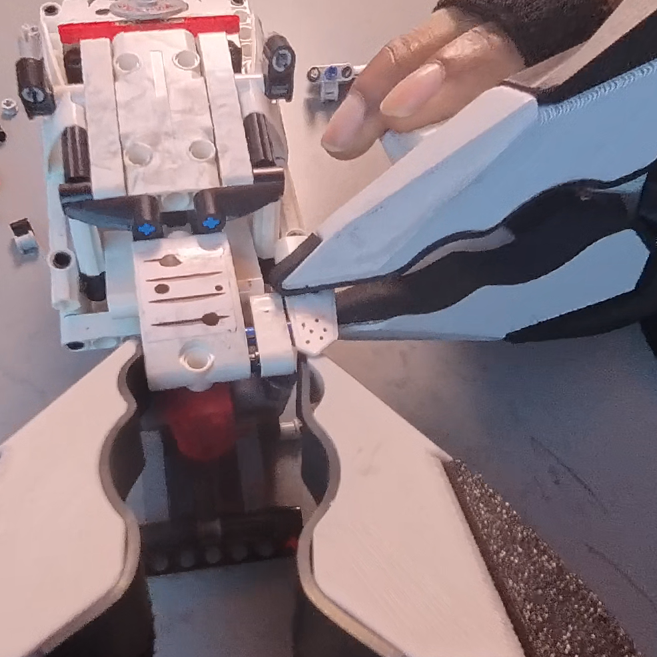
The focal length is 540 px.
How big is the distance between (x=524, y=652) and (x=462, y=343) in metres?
0.168

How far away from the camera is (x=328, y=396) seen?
0.376ft

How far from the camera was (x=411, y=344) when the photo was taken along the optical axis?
0.223 m

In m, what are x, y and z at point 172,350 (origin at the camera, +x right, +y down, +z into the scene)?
(-0.036, 0.006, 0.120)

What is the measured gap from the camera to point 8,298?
0.662ft

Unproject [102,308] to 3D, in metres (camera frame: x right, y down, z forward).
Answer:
(-0.064, -0.005, 0.144)

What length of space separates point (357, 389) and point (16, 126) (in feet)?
0.771

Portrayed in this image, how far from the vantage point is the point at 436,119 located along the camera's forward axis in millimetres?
152

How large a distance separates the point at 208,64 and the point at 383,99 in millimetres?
47

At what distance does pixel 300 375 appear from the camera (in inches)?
5.17

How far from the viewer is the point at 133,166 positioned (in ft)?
0.440

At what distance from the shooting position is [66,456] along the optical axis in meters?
0.086

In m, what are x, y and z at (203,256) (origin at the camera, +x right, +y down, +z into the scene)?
(-0.032, -0.017, 0.134)

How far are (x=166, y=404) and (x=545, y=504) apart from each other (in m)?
0.139

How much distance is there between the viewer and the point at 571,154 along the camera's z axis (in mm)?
138

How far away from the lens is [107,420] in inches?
3.81
